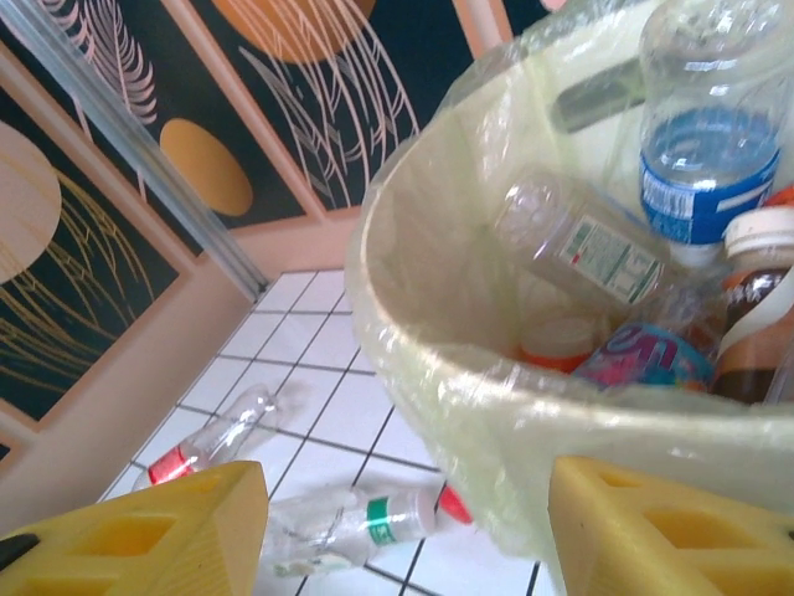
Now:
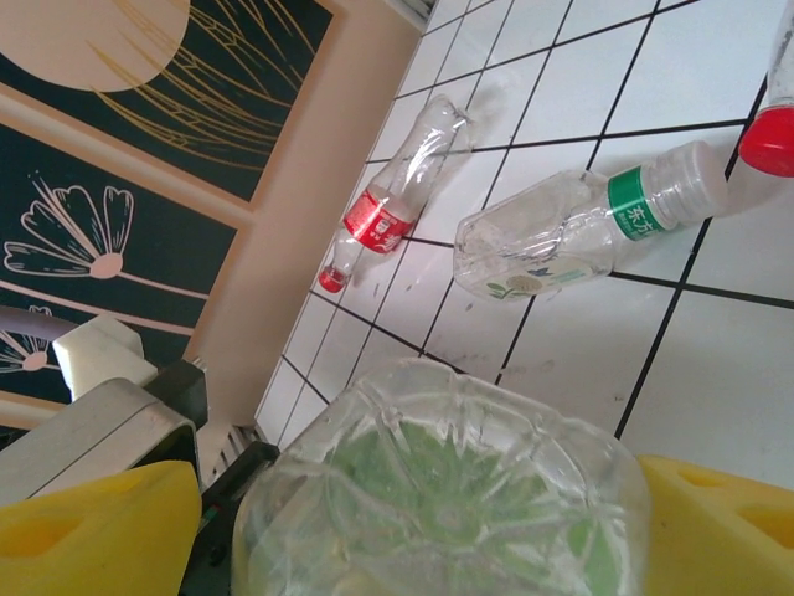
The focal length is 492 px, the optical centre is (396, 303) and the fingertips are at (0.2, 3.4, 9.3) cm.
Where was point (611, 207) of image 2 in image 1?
[367, 520]
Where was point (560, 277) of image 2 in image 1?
[328, 566]
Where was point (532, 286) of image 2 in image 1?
[308, 570]
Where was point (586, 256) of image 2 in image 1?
[348, 553]
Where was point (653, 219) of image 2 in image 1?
[391, 534]
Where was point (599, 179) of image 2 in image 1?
[362, 495]
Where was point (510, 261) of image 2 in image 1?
[293, 545]
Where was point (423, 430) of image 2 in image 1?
out of view
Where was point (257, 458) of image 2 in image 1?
out of view
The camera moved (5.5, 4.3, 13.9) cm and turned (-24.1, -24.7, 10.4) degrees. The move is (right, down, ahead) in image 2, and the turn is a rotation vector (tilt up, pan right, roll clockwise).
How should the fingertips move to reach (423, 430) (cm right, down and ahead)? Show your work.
Same point in image 1: out of view, so can't triangulate
Depth ≈ 10.5 cm
Right of the camera = (x - centre x) × depth / focal length = (423 - 396) × 10.5 / 492 = 0.6 cm
Down from the camera = (y - centre y) × depth / focal length = (430 - 303) × 10.5 / 492 = 2.7 cm
Offset = (right, down, depth) - fingertips = (0.6, 2.7, 10.5) - (0.2, 3.4, 9.3) = (0.4, -0.7, 1.2) cm
Between the fingers? maybe
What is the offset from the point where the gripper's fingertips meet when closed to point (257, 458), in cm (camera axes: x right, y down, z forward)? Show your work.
Same point in image 1: out of view, so can't triangulate
Depth ≈ 17.6 cm
Right of the camera = (x - centre x) × depth / focal length = (257 - 396) × 17.6 / 492 = -5.0 cm
Down from the camera = (y - centre y) × depth / focal length = (458 - 303) × 17.6 / 492 = 5.5 cm
Offset = (right, down, depth) - fingertips = (-5.0, 5.5, 17.6) - (0.2, 3.4, 9.3) = (-5.2, 2.1, 8.3) cm
Between the fingers? no
